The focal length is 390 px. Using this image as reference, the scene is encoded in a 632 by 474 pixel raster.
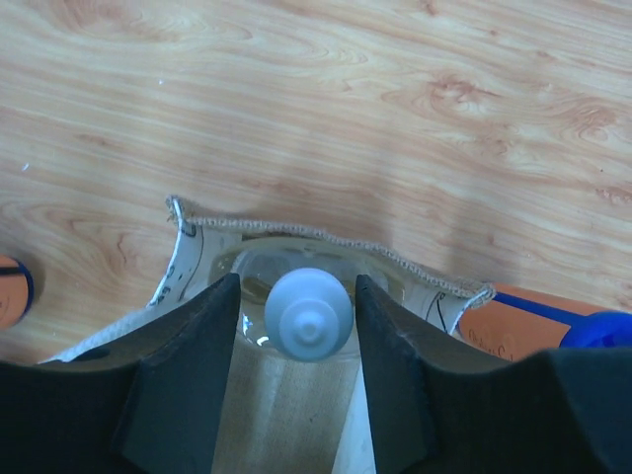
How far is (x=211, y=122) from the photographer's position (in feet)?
1.00

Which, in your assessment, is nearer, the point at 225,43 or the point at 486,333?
the point at 486,333

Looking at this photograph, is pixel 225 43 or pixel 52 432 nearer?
pixel 52 432

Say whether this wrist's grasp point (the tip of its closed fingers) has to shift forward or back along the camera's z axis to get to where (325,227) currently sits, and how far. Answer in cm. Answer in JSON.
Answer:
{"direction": "forward", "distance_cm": 15.8}

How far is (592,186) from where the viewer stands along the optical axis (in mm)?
313

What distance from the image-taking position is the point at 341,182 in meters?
0.31

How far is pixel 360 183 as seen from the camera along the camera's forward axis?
1.011ft

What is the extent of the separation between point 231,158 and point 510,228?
23.2cm

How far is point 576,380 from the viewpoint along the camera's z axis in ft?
0.10

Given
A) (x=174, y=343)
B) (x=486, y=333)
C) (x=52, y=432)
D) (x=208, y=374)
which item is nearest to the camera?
(x=52, y=432)

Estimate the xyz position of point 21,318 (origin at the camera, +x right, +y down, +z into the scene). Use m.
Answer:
(-0.225, 0.065, 0.292)

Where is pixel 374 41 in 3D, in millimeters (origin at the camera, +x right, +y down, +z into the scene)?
(50, -155, 308)

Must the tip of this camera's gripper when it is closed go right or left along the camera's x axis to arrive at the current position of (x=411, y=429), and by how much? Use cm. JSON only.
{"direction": "right", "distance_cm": 2.3}

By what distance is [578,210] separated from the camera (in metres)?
0.31

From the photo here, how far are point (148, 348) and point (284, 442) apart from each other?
26.8cm

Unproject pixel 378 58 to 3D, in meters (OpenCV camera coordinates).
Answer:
(0.053, -0.142, 0.308)

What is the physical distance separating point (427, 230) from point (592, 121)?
6.51 inches

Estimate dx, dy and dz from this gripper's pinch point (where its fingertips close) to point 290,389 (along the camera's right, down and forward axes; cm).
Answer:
(-1.1, 10.4, 15.7)

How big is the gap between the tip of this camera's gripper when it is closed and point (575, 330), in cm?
13.9

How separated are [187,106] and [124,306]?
0.17 metres

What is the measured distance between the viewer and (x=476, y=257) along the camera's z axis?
311mm

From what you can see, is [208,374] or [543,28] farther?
[543,28]

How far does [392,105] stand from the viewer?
30.9 cm

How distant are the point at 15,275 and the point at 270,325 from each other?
0.842ft

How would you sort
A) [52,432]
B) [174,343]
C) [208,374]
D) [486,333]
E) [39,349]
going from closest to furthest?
1. [52,432]
2. [174,343]
3. [208,374]
4. [486,333]
5. [39,349]

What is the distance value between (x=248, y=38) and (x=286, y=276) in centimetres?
24.8

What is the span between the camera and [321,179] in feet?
1.01
